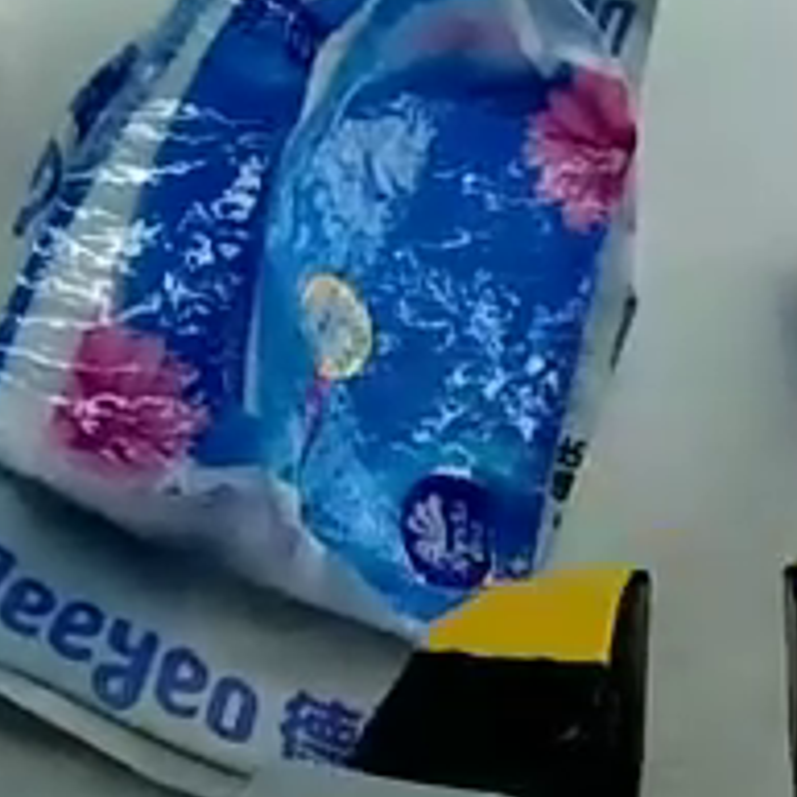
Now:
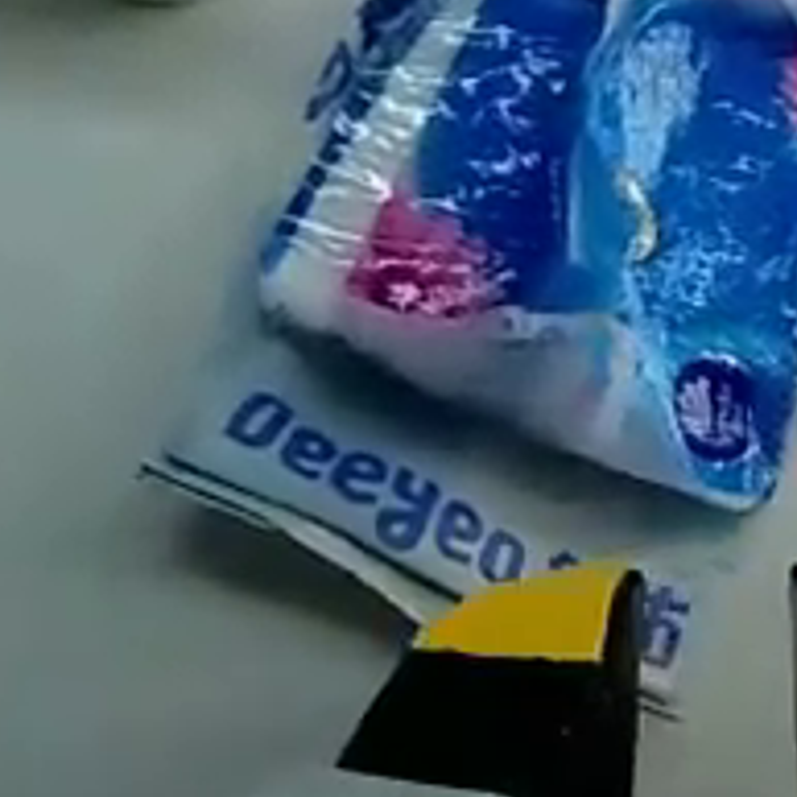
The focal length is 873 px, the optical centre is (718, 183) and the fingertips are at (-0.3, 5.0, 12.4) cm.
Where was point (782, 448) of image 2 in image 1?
[532, 565]
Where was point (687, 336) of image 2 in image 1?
[417, 449]
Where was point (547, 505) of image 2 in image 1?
[275, 643]
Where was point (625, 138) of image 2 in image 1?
[328, 234]
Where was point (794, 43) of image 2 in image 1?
[540, 97]
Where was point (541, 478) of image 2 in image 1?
[264, 615]
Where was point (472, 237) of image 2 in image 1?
[176, 356]
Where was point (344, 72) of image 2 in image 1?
[53, 176]
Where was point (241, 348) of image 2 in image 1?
out of view
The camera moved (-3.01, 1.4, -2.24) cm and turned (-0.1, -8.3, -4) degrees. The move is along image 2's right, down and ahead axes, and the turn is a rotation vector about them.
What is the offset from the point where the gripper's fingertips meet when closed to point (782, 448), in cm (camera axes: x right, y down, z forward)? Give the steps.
Match in image 1: (532, 565)
Lens distortion: too large to triangulate
Depth by eye ≈ 17.2 cm
Right of the camera ≈ 1.3 cm
Down from the camera ≈ 5.4 cm
From the fingertips = (right, down, depth) - fingertips = (1.3, 5.4, 17.2) - (-0.3, 5.0, 12.4) = (1.6, 0.4, 4.8) cm
Would the fingertips close on that exact spot? no
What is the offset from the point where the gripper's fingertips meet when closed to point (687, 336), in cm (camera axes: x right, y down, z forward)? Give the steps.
Match in image 1: (417, 449)
Lens distortion: too large to triangulate
Depth by eye ≈ 17.6 cm
Right of the camera = (x - centre x) · depth / focal length = (687 - 718) · 17.6 / 873 = -0.6 cm
Down from the camera = (y - centre y) · depth / focal length = (336 - 183) · 17.6 / 873 = 3.1 cm
From the fingertips = (right, down, depth) - fingertips = (-0.6, 3.1, 17.6) - (-0.3, 5.0, 12.4) = (-0.3, -1.9, 5.2) cm
Would the fingertips close on that exact spot? no
